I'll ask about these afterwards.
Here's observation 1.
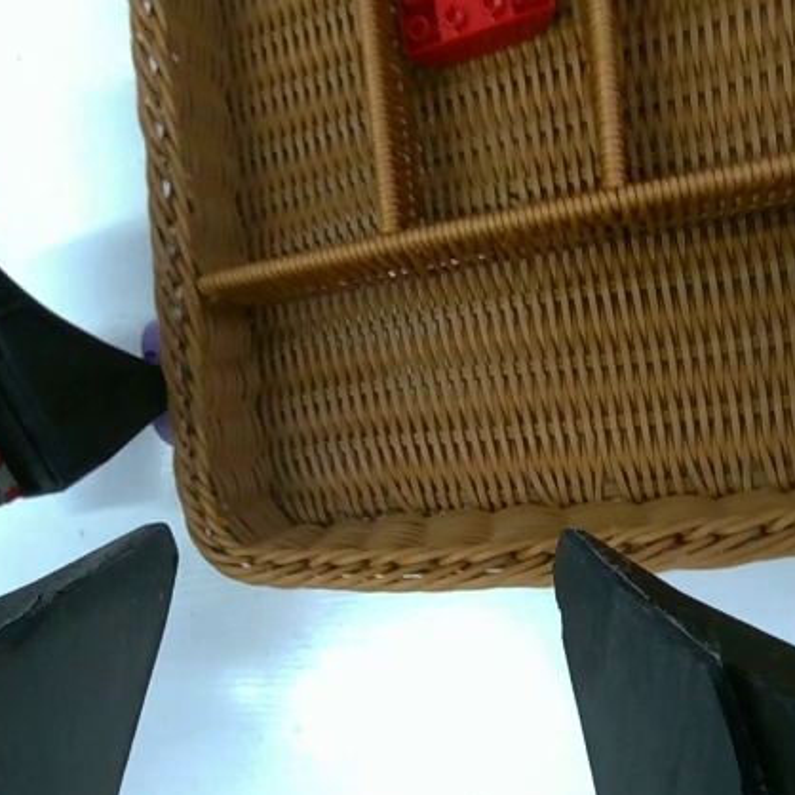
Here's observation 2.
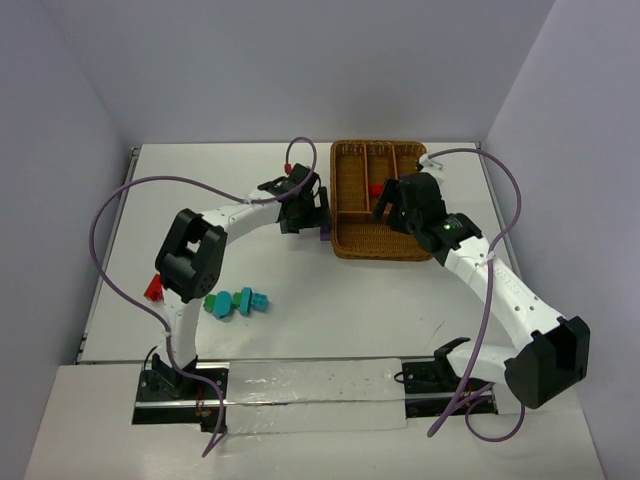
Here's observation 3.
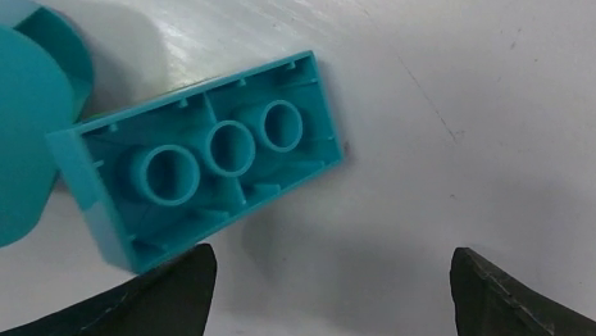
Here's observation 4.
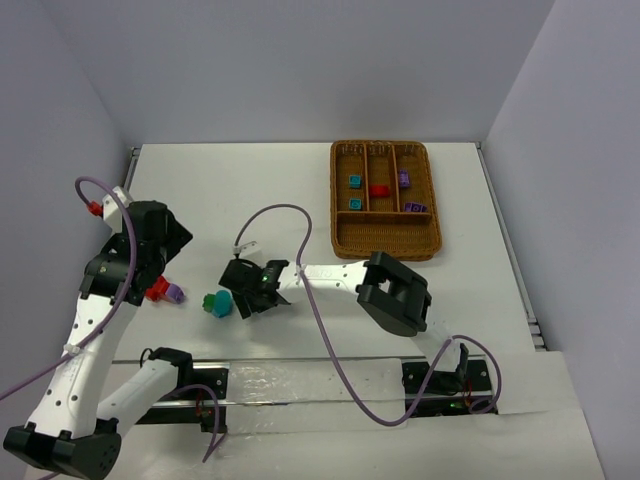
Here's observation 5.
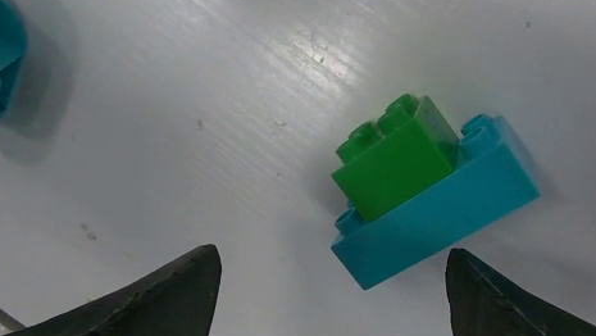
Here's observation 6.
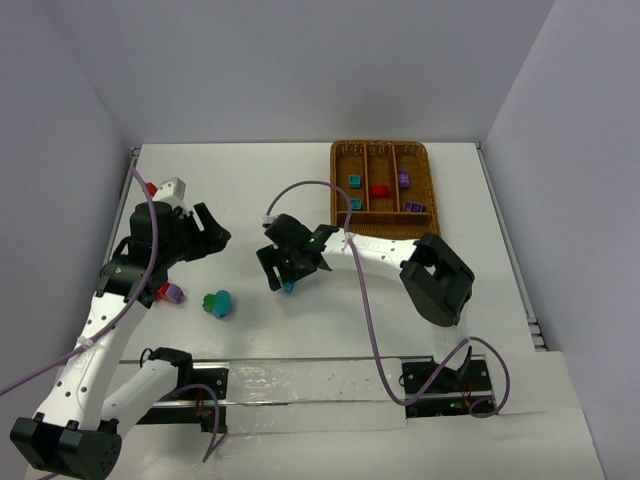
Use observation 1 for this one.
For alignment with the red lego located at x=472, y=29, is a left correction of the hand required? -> nope
